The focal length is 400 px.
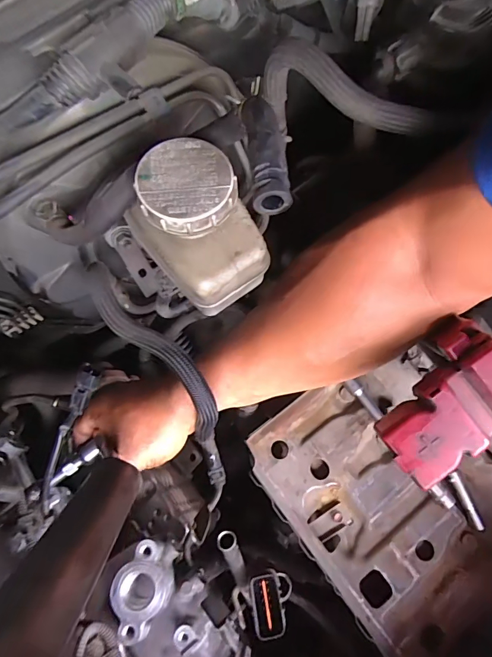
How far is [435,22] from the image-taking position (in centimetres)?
26.9

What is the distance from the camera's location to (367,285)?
0.883 feet

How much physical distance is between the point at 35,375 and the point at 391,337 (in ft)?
1.27

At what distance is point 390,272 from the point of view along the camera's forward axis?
26.3 cm

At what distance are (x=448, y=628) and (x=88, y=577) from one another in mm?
396

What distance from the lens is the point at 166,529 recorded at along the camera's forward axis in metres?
0.42

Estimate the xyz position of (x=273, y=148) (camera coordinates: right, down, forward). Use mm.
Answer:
(12, -78, 173)

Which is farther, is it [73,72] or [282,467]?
[282,467]

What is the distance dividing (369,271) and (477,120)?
4.98 inches

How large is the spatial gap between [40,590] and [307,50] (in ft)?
1.01

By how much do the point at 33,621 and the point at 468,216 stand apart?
26.2cm

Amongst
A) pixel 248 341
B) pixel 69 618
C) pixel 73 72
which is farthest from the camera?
pixel 248 341

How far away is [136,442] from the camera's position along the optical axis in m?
0.33

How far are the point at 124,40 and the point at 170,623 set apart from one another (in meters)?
0.42

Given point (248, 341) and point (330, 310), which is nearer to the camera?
point (330, 310)

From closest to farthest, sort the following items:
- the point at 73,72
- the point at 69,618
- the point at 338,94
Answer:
1. the point at 69,618
2. the point at 73,72
3. the point at 338,94

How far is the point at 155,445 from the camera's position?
0.34 m

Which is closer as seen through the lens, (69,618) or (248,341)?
(69,618)

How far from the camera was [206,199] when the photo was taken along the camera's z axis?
22.0 centimetres

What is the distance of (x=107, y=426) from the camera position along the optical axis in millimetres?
342

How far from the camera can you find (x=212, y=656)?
32.9 centimetres

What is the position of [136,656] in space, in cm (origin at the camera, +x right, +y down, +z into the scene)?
(-8.7, 26.3, 33.1)

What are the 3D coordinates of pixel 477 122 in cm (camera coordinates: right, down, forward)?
(15.7, -14.0, 26.5)
